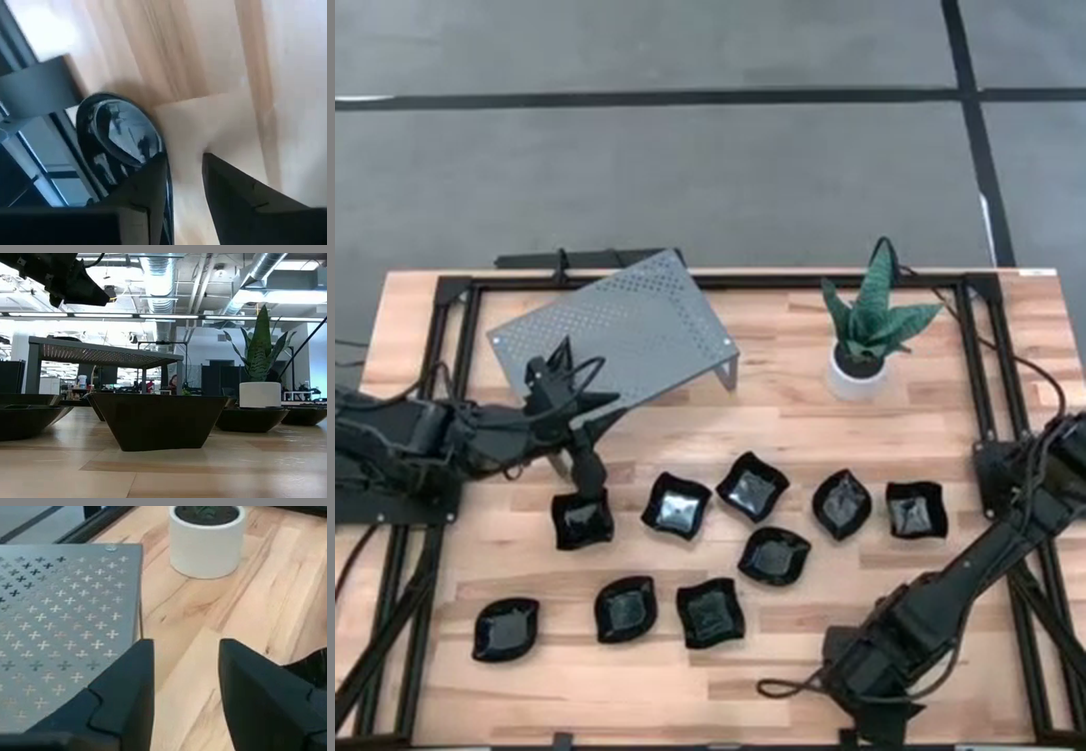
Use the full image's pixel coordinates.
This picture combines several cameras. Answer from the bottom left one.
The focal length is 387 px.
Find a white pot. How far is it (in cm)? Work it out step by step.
Location: (205, 529)
Edges: (170, 537), (242, 537)
Apparent size = 242 - 170 = 72 px
Physical size: about 9.0 cm
Depth = focal length * physical size / apparent size = 387 * 9.0 / 72 = 48.4 cm
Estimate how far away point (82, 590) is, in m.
0.263
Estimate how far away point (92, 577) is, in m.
0.275
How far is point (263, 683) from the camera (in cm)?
7.7
